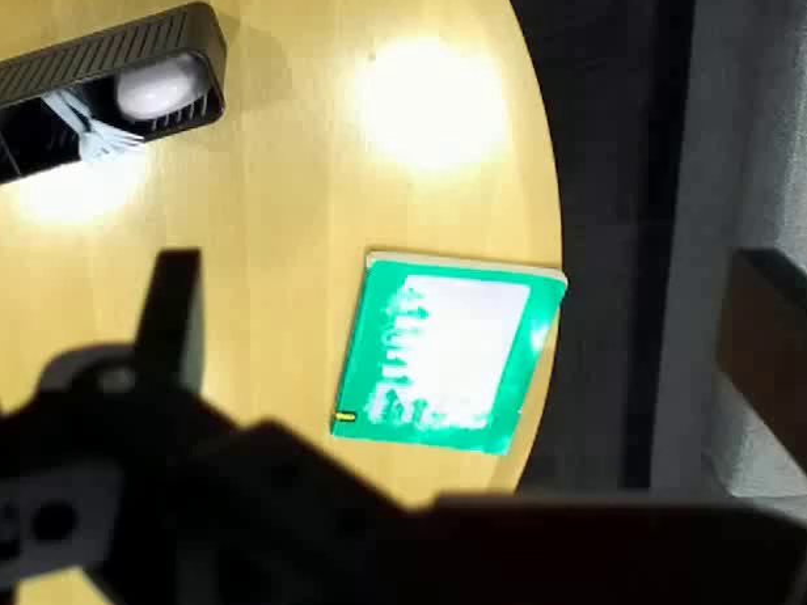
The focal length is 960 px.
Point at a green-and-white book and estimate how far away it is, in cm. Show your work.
Pixel: (440, 352)
Endpoints: (350, 343), (538, 364)
Size in the image = √((538 − 350)² + (364 − 343)²) = 189 px
True size ≈ 19.7 cm
Depth = focal length × true size ÷ size in the image = 960 × 19.7 ÷ 189 = 100.1 cm
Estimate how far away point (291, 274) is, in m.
0.941
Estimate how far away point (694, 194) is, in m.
1.282
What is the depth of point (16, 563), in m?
0.116
